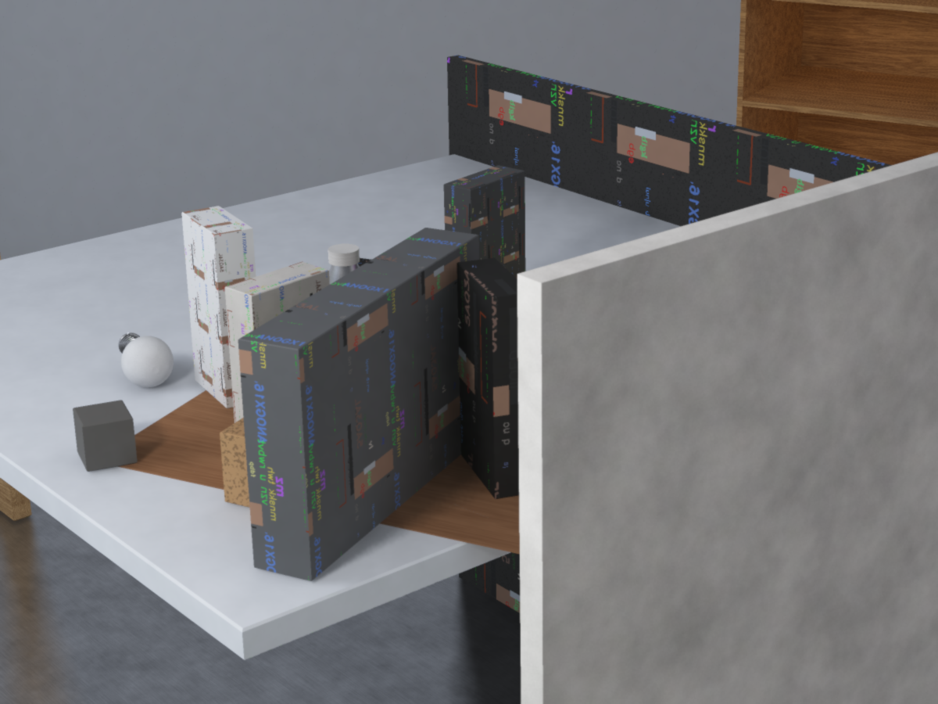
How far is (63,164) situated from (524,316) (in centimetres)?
354.4

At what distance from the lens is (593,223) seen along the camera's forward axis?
2321 mm

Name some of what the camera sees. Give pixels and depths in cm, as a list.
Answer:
- cube [105,435]: 164.5 cm

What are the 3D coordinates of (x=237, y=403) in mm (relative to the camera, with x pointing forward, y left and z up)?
(1660, 213, -47)

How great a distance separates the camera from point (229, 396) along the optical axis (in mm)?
1777

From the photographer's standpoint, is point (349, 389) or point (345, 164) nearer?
point (349, 389)

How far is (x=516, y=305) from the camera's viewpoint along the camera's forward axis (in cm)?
152.4

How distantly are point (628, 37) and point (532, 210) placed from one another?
237.2 cm

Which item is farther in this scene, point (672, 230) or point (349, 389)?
point (349, 389)

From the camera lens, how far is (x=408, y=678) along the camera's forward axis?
2.630 m

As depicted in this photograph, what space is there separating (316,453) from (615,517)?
1.358 ft

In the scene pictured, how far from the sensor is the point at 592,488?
3.442 ft

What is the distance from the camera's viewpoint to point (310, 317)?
56.74 inches

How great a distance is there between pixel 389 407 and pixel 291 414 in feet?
0.471

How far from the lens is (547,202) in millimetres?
2410

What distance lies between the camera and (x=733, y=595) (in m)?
1.164

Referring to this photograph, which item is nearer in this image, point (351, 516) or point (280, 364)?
point (280, 364)

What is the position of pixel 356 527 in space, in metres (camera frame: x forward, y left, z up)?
(1.506, 0.094, -0.146)
